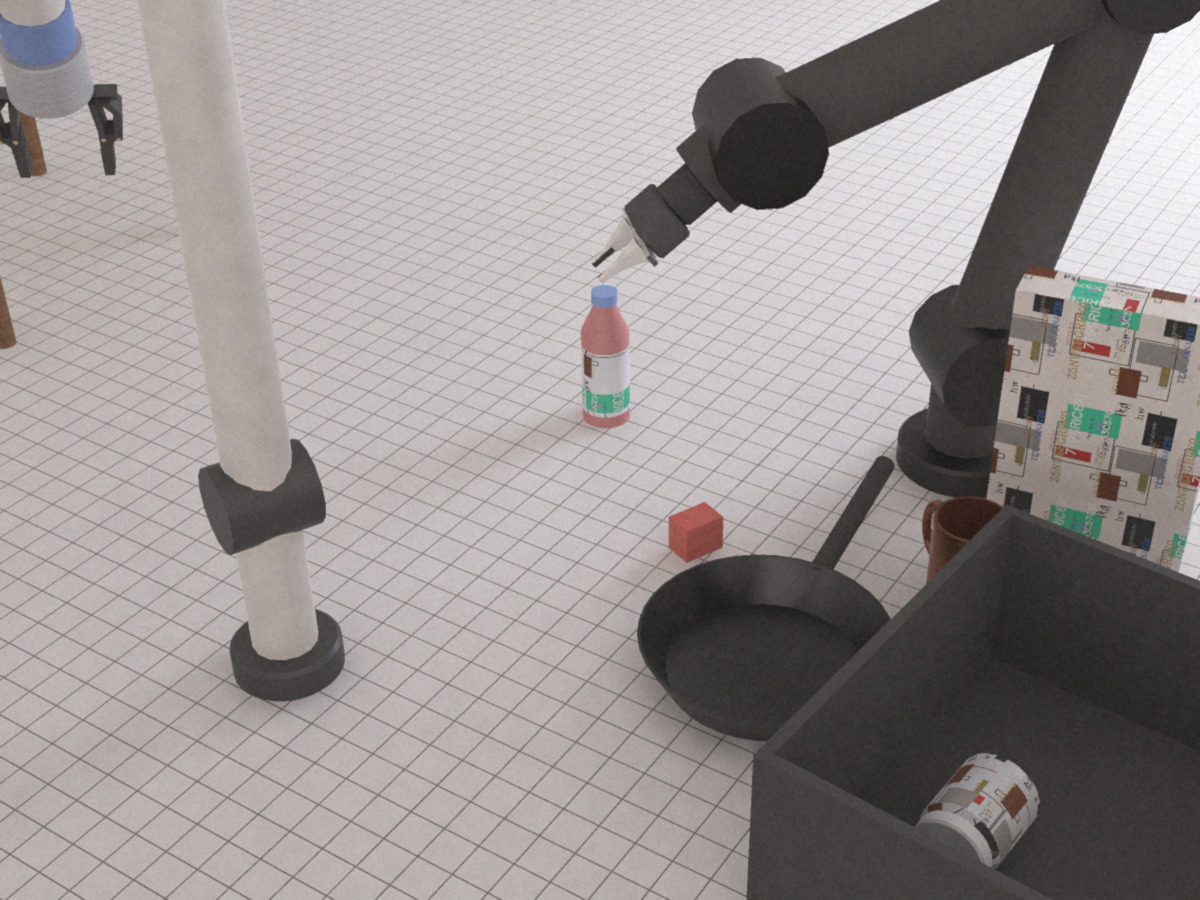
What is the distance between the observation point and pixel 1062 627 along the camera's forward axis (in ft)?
4.84

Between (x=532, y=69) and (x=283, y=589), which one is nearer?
(x=283, y=589)

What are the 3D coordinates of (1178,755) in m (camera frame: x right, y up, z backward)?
(0.508, -0.268, -1.436)

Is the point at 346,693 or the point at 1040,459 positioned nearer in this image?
the point at 346,693

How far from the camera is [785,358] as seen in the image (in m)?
2.02

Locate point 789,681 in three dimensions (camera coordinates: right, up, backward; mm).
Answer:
(177, -216, -1523)

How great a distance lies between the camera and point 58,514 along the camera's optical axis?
69.72 inches

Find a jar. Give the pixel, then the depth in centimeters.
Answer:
(983, 809), 129.4 centimeters

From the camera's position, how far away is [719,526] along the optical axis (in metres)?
1.68

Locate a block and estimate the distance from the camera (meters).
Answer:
(695,532), 1.664 meters

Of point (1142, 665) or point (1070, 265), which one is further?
point (1070, 265)

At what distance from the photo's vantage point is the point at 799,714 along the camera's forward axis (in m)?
1.25

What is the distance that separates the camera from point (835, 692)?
1.27 meters

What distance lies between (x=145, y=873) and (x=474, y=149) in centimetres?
147.7

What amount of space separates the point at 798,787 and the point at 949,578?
278 millimetres

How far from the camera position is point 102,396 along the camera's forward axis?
1971 millimetres

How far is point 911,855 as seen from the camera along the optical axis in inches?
45.22

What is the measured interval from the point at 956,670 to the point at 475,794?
44.7 centimetres

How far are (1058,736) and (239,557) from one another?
74.9 cm
